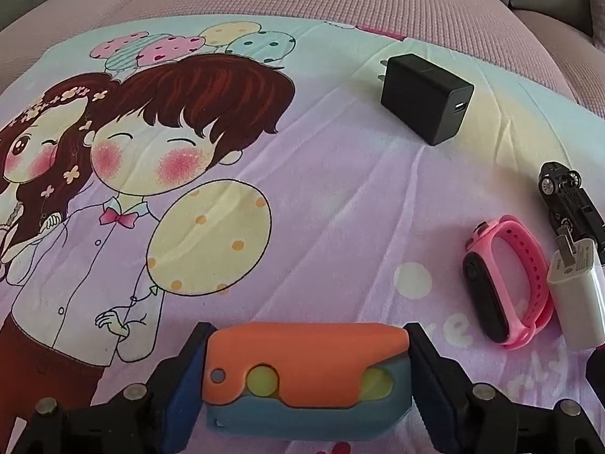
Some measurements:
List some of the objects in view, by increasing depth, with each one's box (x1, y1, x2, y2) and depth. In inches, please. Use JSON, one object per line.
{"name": "pink fitness band", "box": [463, 215, 554, 350], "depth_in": 4.9}
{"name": "black power adapter", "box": [381, 54, 474, 146], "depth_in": 6.5}

